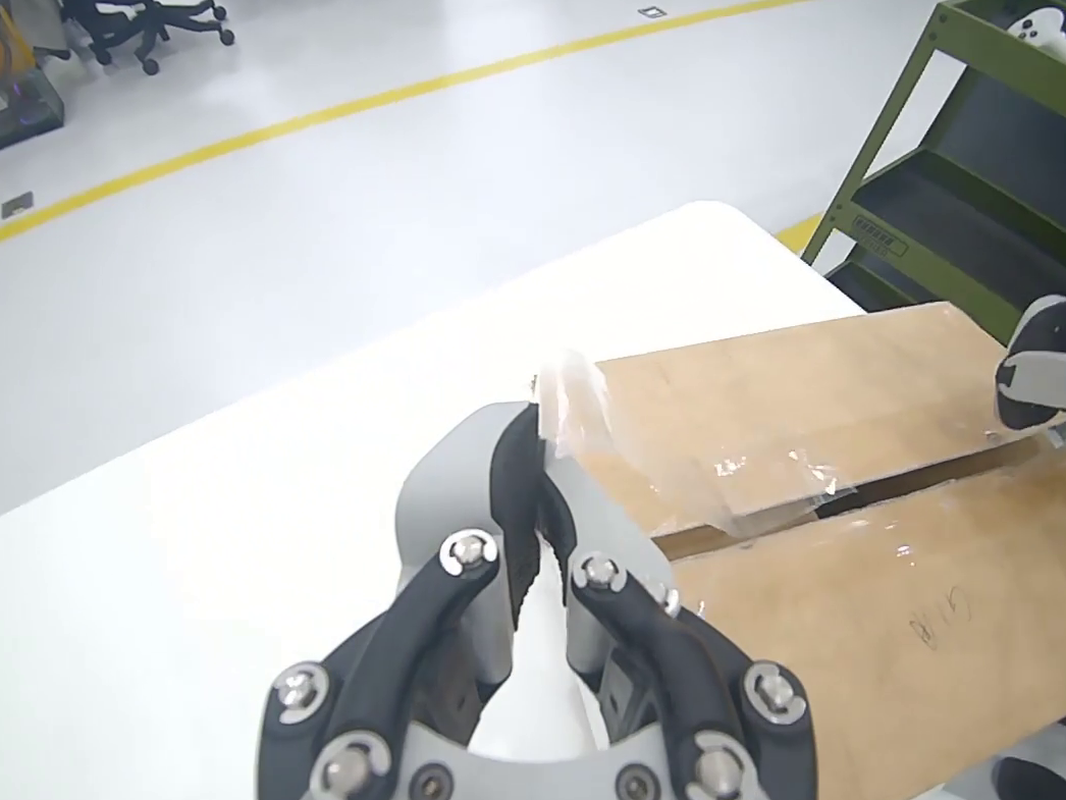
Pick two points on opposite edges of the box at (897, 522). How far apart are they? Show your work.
True size ≈ 23.8 cm
Edges: (779, 331), (1028, 734)
Apparent size = √((1028 - 779)² + (734 - 331)²) = 474 px
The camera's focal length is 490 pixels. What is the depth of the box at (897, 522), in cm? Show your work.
Distance from the camera = focal length × true size / apparent size = 490 × 23.8 / 474 = 24.6 cm
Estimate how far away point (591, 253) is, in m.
0.583
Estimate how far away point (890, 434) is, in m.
0.265
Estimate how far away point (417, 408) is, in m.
0.477
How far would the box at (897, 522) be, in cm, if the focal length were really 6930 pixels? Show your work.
Distance from the camera = focal length × true size / apparent size = 6930 × 23.8 / 474 = 348.0 cm
